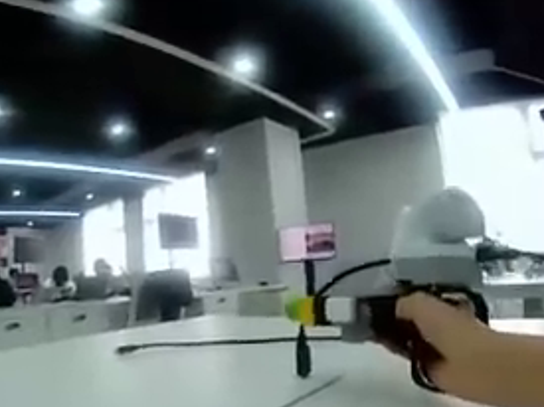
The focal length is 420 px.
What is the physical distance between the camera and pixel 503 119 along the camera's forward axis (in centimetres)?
400.7

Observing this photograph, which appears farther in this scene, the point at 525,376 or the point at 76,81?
the point at 76,81

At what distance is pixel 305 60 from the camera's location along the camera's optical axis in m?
3.79

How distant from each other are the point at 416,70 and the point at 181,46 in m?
2.31

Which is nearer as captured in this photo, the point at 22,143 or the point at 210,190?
the point at 22,143

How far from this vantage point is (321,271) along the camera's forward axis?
16.522ft

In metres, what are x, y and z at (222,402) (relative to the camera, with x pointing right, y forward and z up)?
(-0.040, 0.331, -0.172)

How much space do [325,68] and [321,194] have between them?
6.785 ft

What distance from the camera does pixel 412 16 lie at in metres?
2.99

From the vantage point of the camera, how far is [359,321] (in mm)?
360

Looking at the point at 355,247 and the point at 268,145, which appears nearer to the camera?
the point at 268,145

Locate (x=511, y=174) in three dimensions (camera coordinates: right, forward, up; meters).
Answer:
(2.569, 3.961, 0.437)

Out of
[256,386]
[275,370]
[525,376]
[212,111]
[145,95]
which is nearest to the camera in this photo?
[525,376]

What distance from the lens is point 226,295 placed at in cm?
302.6

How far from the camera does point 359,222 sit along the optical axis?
524.4 cm

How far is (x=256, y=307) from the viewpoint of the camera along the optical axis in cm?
336.1

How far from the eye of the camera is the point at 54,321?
191.6 cm

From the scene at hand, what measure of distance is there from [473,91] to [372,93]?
3.758ft

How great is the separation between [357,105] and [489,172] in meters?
1.67

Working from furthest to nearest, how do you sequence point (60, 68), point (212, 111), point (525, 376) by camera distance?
point (212, 111) > point (60, 68) > point (525, 376)

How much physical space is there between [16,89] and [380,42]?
3.36 m

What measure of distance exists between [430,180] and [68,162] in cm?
439.3

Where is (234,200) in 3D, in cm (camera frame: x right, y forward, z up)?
(-40.4, 453.7, 3.3)
